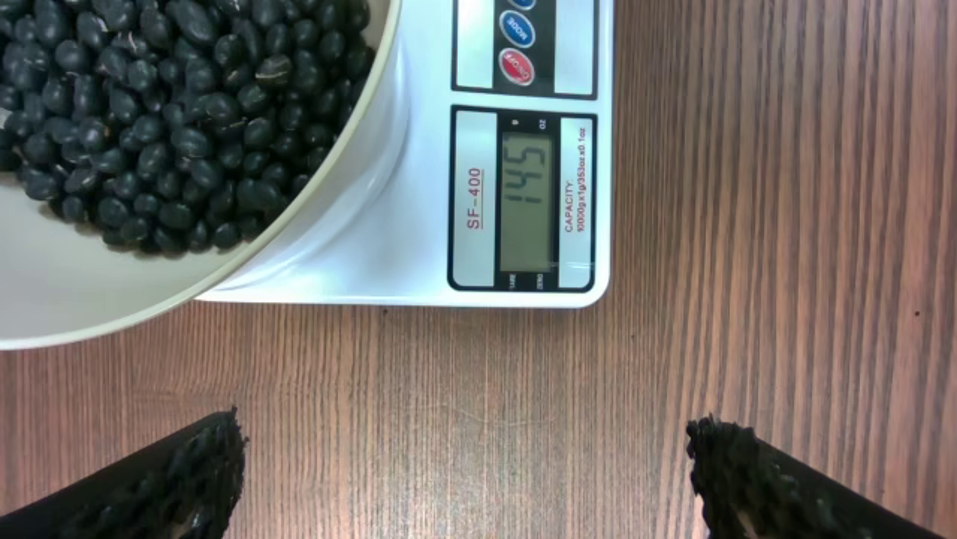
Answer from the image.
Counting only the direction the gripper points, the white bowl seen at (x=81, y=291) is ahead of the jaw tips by 4.3 cm.
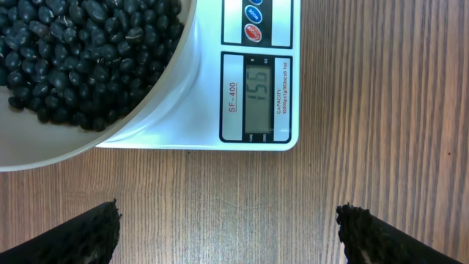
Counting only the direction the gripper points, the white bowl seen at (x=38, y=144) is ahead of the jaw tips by 4.0 cm.
